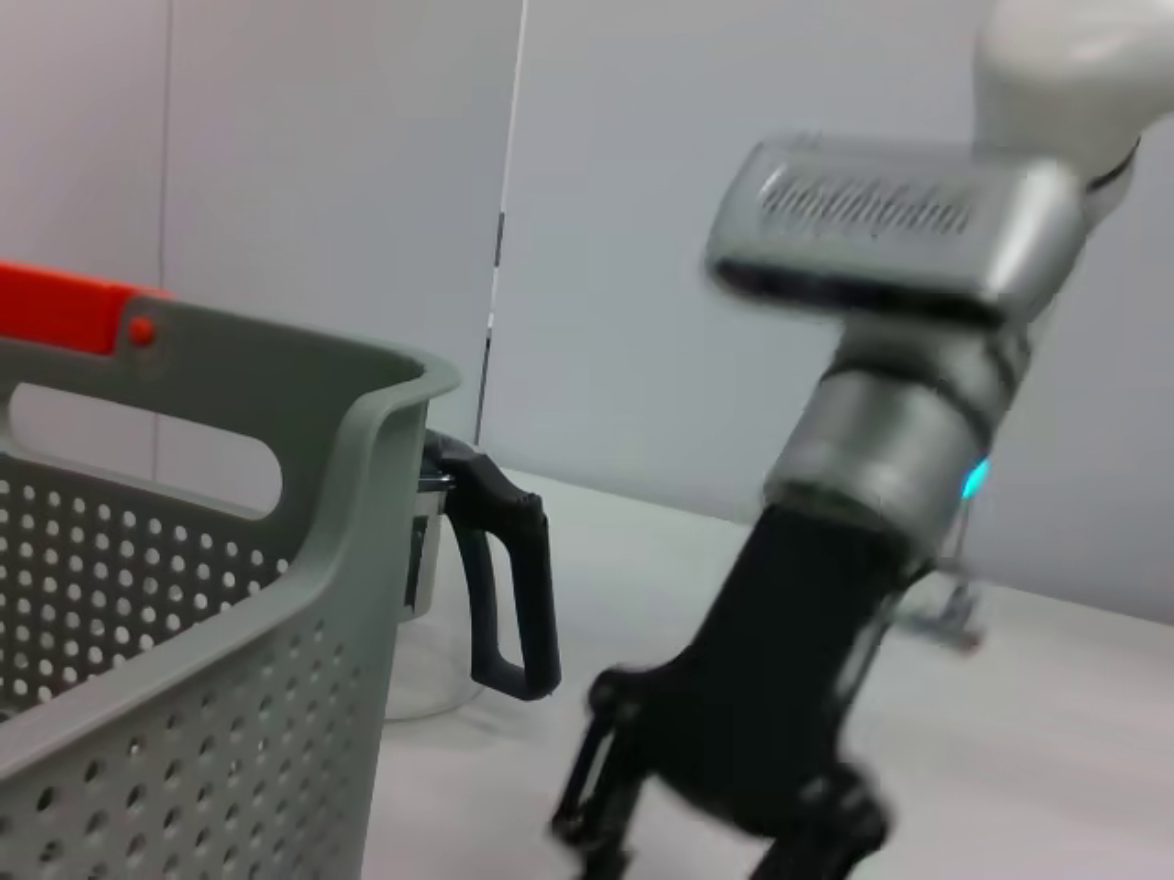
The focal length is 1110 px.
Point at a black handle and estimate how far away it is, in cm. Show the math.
Position in the image: (483, 505)
Endpoints: (478, 451), (530, 698)
Apparent size = sqrt((530 - 478)**2 + (698 - 451)**2) = 252 px
True size ~ 11.2 cm
Depth = focal length * true size / apparent size = 1110 * 11.2 / 252 = 49.3 cm
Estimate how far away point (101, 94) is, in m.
0.48
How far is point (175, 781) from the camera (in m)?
0.21
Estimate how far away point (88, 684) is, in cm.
18.5
